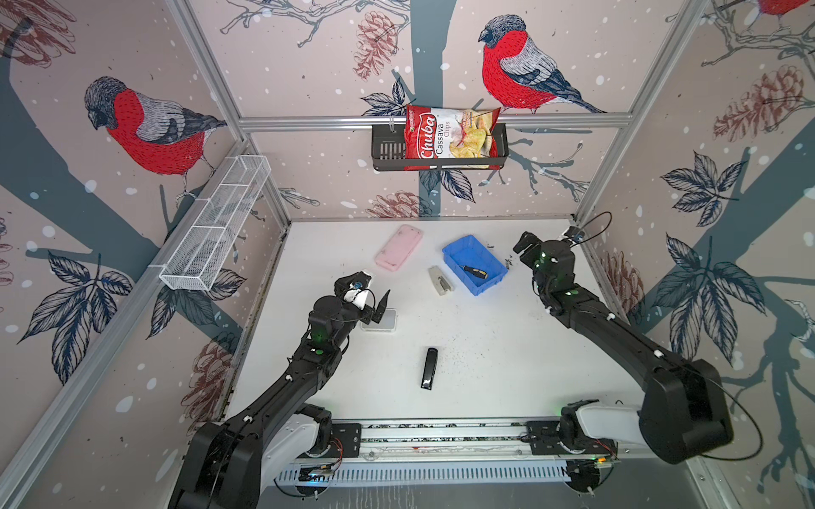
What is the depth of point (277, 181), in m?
1.13
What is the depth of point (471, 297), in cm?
101.4
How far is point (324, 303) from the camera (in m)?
0.64
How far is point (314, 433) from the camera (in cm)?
62.7
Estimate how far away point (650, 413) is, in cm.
43.8
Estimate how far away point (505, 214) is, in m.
1.28
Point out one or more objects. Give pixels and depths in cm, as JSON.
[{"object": "black yellow handled screwdriver", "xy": [481, 273], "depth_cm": 103.6}, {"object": "white wire mesh shelf", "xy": [200, 255], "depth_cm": 72.5}, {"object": "pink phone case", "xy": [392, 255], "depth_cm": 109.9}, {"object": "black stapler", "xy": [427, 380], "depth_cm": 80.8}, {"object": "red cassava chips bag", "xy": [432, 132], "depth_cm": 89.1}, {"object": "aluminium base rail", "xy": [506, 440], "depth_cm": 75.7}]
